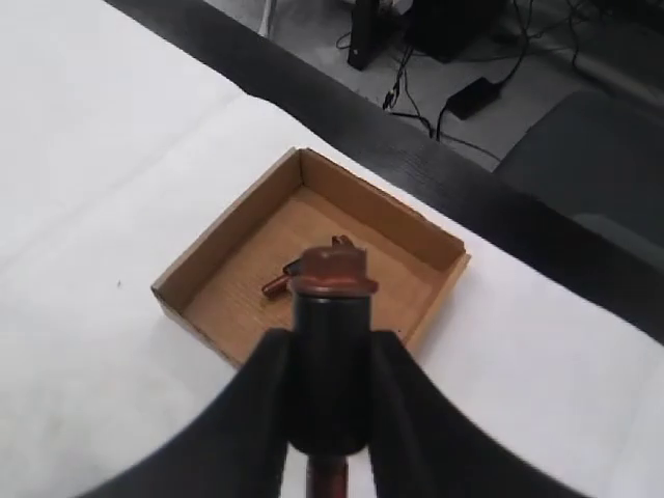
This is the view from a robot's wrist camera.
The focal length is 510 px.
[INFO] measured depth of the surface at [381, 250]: 391 millimeters
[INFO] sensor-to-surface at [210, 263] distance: 359 millimeters
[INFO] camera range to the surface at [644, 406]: 342 millimeters
